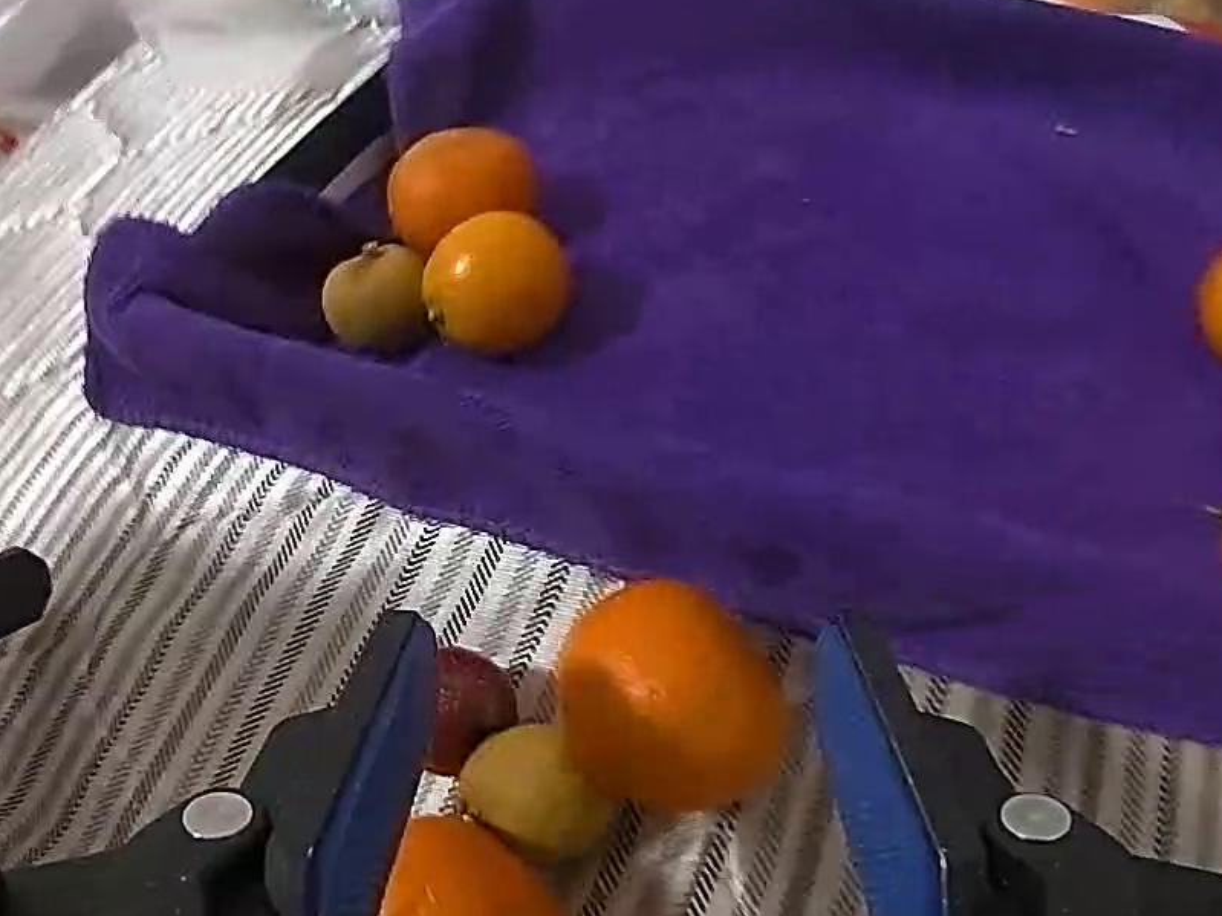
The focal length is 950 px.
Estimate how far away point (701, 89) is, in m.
0.298
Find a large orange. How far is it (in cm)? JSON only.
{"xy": [667, 691], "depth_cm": 13.5}
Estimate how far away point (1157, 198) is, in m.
0.235
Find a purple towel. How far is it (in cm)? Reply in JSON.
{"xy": [837, 213], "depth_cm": 24.8}
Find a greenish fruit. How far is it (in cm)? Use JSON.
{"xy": [377, 298], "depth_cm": 21.8}
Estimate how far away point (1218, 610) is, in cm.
12.4
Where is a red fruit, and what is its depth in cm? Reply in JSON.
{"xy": [476, 702], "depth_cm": 15.2}
